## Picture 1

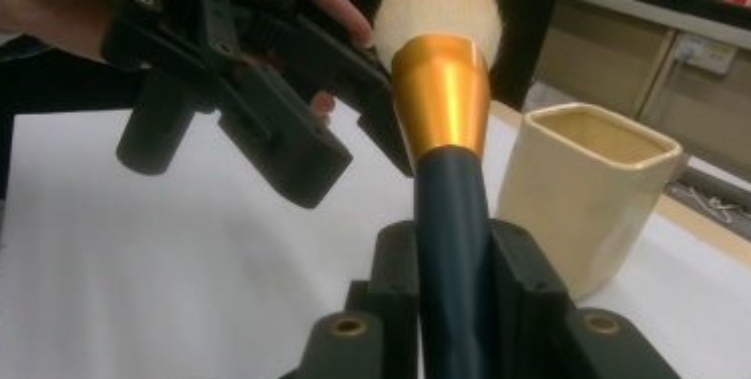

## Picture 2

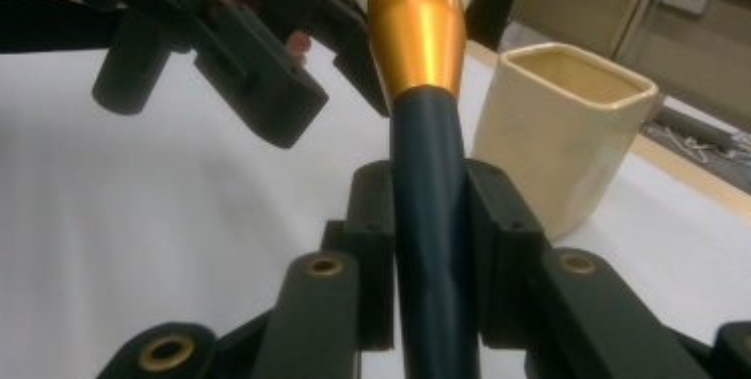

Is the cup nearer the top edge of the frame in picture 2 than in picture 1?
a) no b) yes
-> b
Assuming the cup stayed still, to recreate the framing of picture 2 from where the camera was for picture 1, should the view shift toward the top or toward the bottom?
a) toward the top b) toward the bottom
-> b
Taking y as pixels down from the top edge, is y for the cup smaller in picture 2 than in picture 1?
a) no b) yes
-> b
